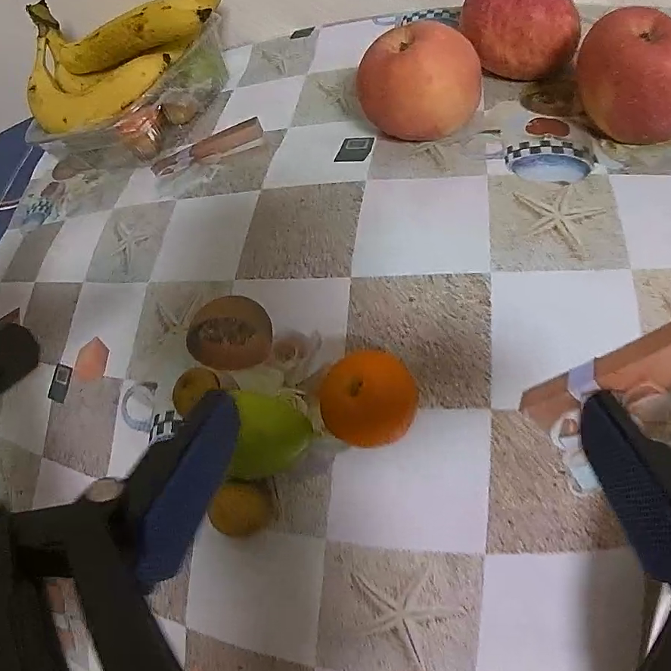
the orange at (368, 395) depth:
0.17 metres
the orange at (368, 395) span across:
0.04 metres
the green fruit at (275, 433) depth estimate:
0.17 metres
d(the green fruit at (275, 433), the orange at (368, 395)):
0.04 metres
